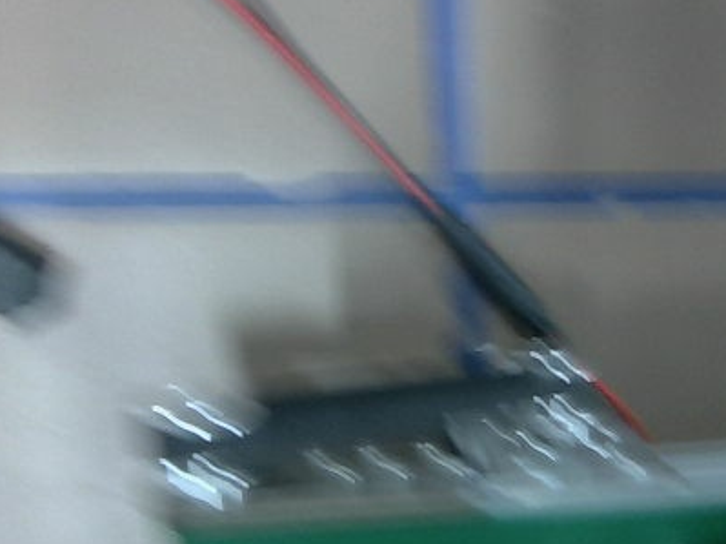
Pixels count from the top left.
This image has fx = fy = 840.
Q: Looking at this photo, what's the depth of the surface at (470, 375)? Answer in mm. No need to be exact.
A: Its depth is about 237 mm.
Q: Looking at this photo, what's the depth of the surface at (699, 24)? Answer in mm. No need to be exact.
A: Its depth is about 269 mm.
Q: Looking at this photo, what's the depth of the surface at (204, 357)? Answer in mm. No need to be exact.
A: Its depth is about 282 mm.
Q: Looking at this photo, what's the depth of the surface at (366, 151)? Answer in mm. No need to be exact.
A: Its depth is about 273 mm.
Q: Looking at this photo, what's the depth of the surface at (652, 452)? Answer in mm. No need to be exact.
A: Its depth is about 230 mm.
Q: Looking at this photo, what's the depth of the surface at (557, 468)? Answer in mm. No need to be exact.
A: Its depth is about 224 mm.
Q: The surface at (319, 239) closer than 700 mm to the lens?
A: Yes.
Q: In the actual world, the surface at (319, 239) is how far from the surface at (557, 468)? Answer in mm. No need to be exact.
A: Around 106 mm.
